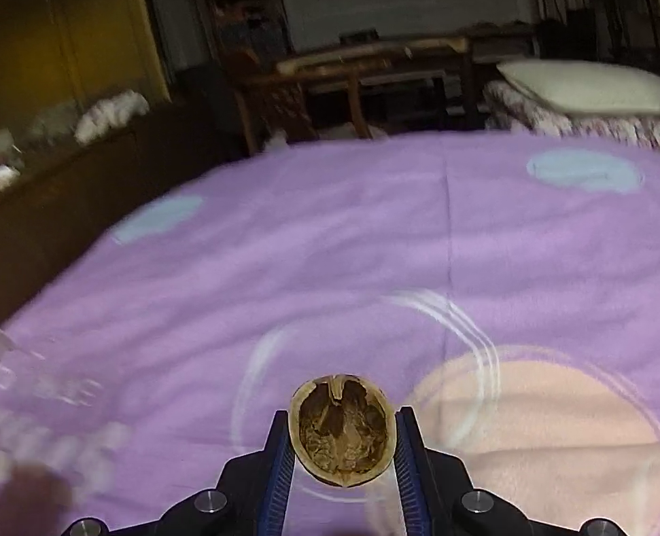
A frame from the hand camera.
relative depth the sheet at (480, 250) wrt pixel (35, 528): 0.155 m
distance from the sheet at (480, 250) to the shell at (342, 438): 0.250 m
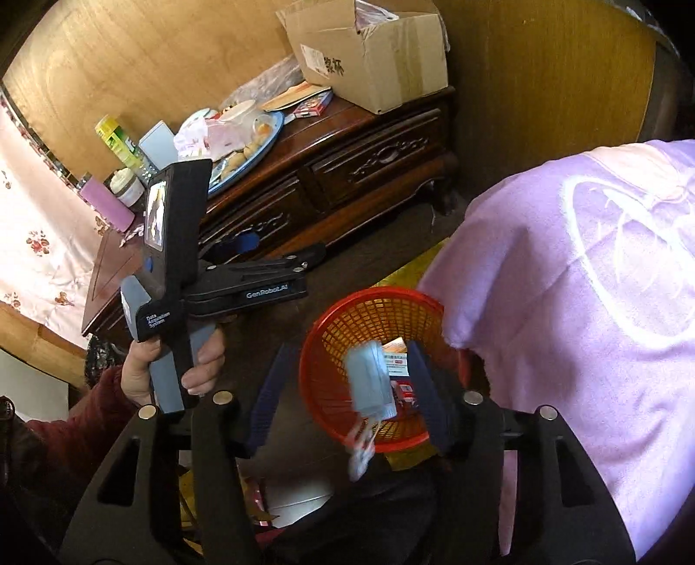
relative depth pixel (534, 96) wrt pixel (567, 304): 0.182 m
distance from pixel (523, 298) to pixel (567, 304): 0.044 m
